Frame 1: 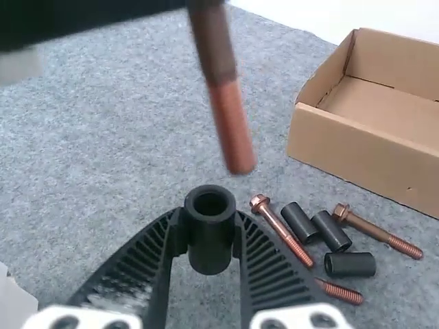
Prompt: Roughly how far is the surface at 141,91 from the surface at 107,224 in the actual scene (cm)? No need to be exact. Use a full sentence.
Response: Going straight from the surface at 141,91 to the surface at 107,224 covers 20 cm.

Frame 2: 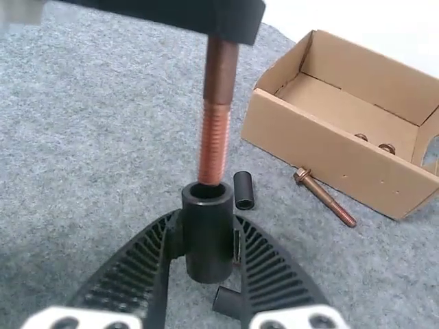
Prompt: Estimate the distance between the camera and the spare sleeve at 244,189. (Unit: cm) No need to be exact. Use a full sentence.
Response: In this image, the depth of the spare sleeve at 244,189 is roughly 29 cm.

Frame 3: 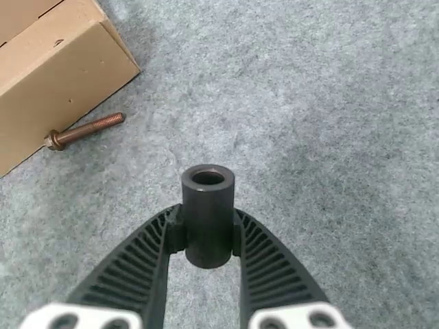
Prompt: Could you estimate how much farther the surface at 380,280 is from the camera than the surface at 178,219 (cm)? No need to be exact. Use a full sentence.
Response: The difference in camera distance, the surface at 380,280 minus the surface at 178,219, is 7 cm.

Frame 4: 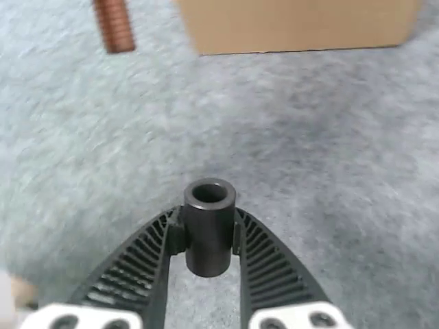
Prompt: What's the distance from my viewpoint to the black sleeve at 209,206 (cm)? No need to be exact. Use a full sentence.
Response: In this image, the depth of the black sleeve at 209,206 is roughly 11 cm.

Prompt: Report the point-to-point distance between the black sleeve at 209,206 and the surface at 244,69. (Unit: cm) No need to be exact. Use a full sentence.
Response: The distance separating the black sleeve at 209,206 and the surface at 244,69 is roughly 21 cm.

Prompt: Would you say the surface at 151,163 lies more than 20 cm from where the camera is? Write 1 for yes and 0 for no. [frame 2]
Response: 1

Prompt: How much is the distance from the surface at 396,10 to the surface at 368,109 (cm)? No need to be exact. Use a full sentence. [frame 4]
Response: The distance from the surface at 396,10 to the surface at 368,109 is 8 cm.

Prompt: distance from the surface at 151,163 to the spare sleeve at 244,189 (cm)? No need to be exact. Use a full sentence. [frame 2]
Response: Between the surface at 151,163 and the spare sleeve at 244,189, the distance is 10 cm.

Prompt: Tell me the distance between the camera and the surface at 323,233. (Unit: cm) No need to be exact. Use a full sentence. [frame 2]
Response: The camera's distance to the surface at 323,233 comes out to 29 cm.

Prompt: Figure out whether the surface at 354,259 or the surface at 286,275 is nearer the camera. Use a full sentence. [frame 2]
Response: Between the surface at 286,275 and the surface at 354,259, the one closer to the camera is the surface at 286,275.

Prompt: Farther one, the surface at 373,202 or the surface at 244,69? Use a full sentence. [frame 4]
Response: Between the surface at 373,202 and the surface at 244,69, the object deeper in the scene is the surface at 244,69.

